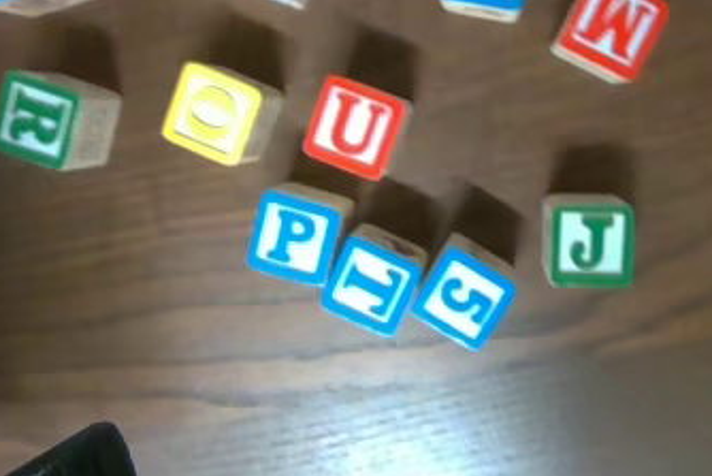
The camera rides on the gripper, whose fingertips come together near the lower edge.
Question: Is the green cube at [589, 220] leftward or rightward of the gripper?
Answer: right

Question: depth of the green cube at [589, 220]
Answer: 25 centimeters

Question: Robot, is the blue block at [467, 295] under 30 centimeters from your finger tips? Write 1 for yes and 0 for no.
Answer: 1

